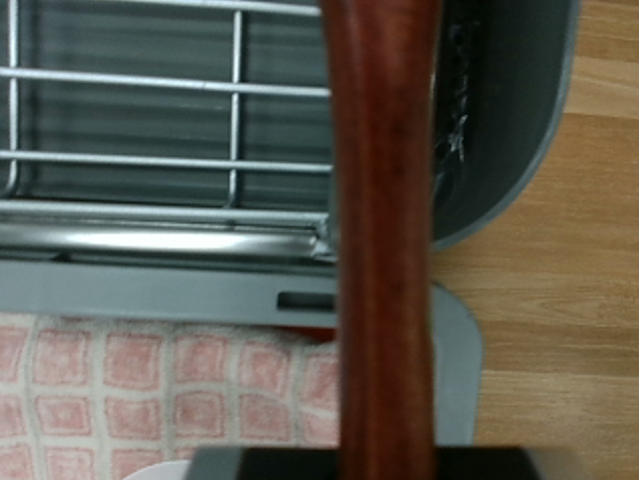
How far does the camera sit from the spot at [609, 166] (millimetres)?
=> around 313 mm
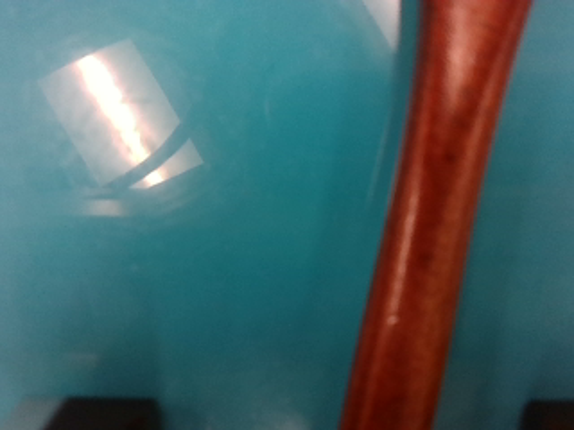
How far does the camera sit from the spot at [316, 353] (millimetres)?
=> around 62 mm
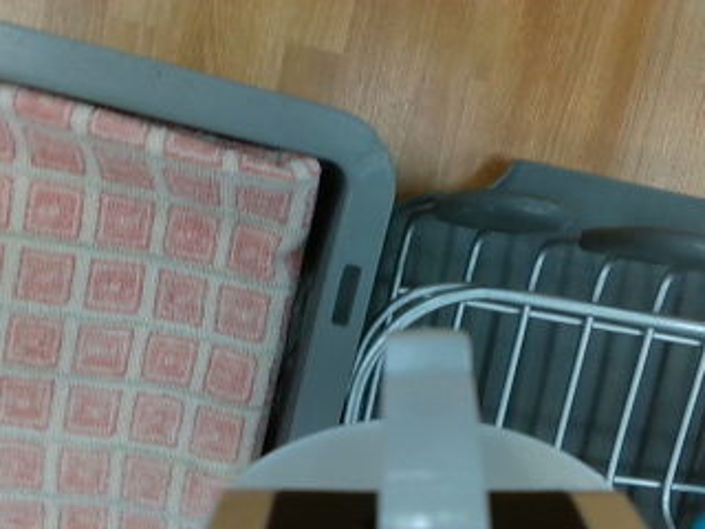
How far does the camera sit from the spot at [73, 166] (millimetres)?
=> around 220 mm
